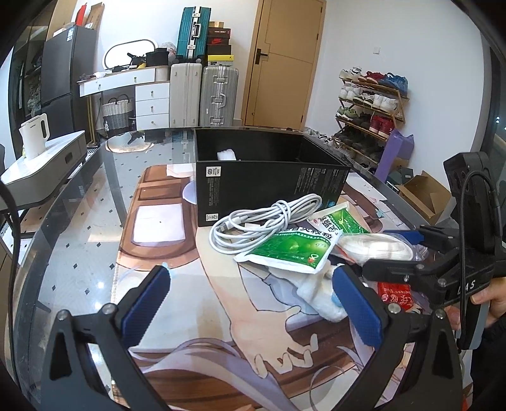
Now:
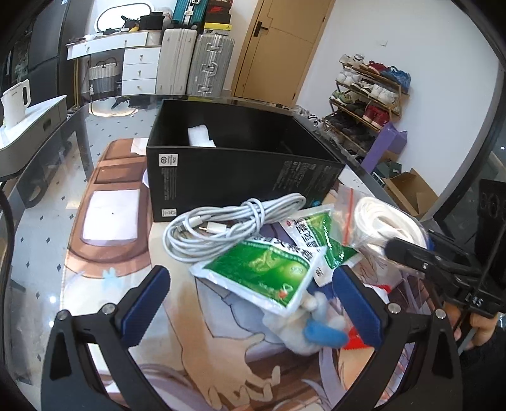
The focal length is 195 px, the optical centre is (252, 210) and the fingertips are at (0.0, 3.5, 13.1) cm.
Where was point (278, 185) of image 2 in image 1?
[298, 189]
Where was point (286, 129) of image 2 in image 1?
[300, 147]
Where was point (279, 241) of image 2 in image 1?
[304, 228]
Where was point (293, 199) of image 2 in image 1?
[311, 198]
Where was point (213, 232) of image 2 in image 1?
[250, 229]
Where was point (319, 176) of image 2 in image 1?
[331, 179]
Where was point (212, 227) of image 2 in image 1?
[248, 226]
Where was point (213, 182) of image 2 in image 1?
[247, 189]
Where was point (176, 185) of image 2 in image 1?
[219, 192]
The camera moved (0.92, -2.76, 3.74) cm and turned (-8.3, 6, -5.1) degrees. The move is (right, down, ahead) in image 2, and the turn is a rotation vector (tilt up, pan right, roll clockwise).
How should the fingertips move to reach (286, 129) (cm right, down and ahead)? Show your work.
Match in image 1: (300, 147)
Lens distortion: small
Without the rotation = (300, 147) rotated by (8.3, -6, 5.1) degrees = (288, 120)
Shift in y = 120 − 129 = -9 px, too small to triangulate
Depth by eye ≈ 25.6 cm
Right of the camera ≈ 4.9 cm
Down from the camera ≈ -11.4 cm
Offset = (right, down, depth) − fingertips = (4.9, -11.4, 25.6) − (0.0, 3.5, 13.1) = (4.9, -14.9, 12.5) cm
Between the fingers? no
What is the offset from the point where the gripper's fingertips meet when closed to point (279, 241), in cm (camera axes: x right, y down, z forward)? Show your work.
Match in image 1: (304, 228)
Lens distortion: small
Without the rotation = (304, 228) rotated by (8.3, -6, 5.1) degrees = (282, 203)
Shift in y = 203 − 241 = -38 px
Pixels from centre = 203 − 210 = -7 px
Depth = (focal length × move down − pixels from centre × move ahead) ÷ shift = (195 × (-2.76) − (-7) × 3.74) ÷ (-38) = (-538.2 − (-26.18)) ÷ (-38) = -512.02 ÷ (-38) = 13.5 cm
Right of the camera = (x − centre x) × depth ÷ focal length = (279 − 252) × 13.5 ÷ 195 = 1.9 cm
Down from the camera = (y − centre y) × depth ÷ focal length = (241 − 210) × 13.5 ÷ 195 = 2.1 cm
Offset = (right, down, depth) − fingertips = (1.9, 2.1, 13.5) − (0.0, 3.5, 13.1) = (1.9, -1.4, 0.4) cm
Between the fingers? maybe
